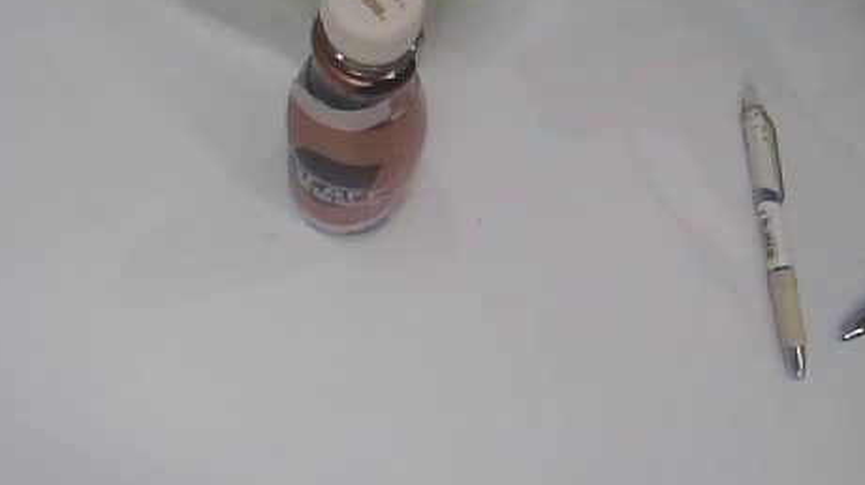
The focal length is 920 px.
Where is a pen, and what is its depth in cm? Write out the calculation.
Pixel: (758, 130)
Edges: (751, 84), (799, 379)
Size in pixels = sqrt((799 - 751)^2 + (379 - 84)^2) = 299 px
Real size: about 15.3 cm
Distance from the camera = focal length * real size / size in pixels = 920 * 15.3 / 299 = 47.1 cm
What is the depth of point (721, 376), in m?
0.451
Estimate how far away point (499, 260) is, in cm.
44.8
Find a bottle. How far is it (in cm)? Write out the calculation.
Pixel: (358, 108)
Edges: (292, 90), (422, 90)
Size in pixels = 422 - 292 = 130 px
Real size: about 4.9 cm
Distance from the camera = focal length * real size / size in pixels = 920 * 4.9 / 130 = 34.7 cm
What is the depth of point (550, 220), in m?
0.454
